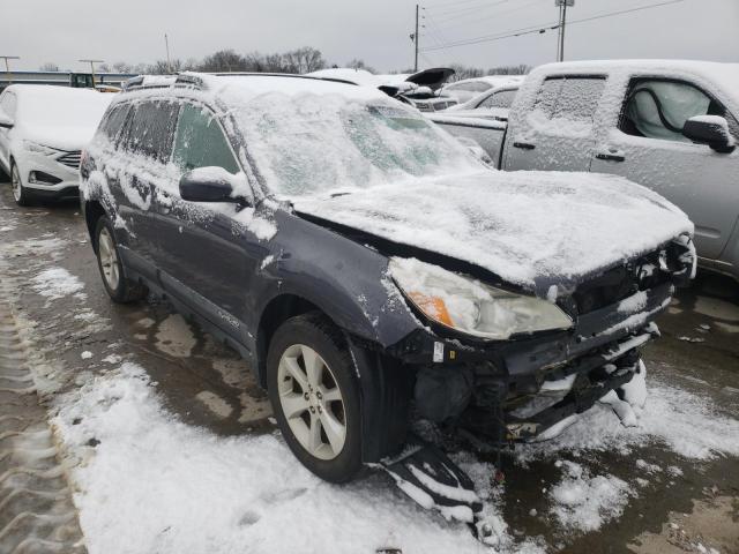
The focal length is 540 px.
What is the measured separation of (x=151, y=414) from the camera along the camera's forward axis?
2969mm

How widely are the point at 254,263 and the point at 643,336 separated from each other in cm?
178

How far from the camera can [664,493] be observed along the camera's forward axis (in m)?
2.38

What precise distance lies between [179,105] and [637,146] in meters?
3.66

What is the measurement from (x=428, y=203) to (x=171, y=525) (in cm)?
173

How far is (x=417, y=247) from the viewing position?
6.48 feet

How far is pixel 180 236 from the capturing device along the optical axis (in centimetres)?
318

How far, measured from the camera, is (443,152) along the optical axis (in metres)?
3.54

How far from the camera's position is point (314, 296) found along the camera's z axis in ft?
7.14

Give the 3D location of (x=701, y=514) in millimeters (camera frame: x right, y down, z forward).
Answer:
(1393, 996, 2266)

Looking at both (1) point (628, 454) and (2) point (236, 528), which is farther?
(1) point (628, 454)

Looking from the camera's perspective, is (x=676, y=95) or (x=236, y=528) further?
(x=676, y=95)

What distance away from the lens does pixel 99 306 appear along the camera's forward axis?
181 inches

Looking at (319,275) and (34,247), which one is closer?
(319,275)

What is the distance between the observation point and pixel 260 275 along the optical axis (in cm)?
250

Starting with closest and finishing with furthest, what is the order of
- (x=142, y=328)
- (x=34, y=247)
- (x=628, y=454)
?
(x=628, y=454)
(x=142, y=328)
(x=34, y=247)

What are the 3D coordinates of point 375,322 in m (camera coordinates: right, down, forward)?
(0.02, 0.16, 1.92)

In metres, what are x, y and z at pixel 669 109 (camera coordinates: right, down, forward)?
(2.58, -1.44, 4.64)

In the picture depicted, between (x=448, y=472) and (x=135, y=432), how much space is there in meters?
1.66

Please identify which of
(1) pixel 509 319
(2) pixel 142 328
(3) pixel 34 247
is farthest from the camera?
(3) pixel 34 247

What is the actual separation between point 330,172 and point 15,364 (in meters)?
2.56

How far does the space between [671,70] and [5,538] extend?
17.6 ft

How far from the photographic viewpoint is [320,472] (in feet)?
7.80
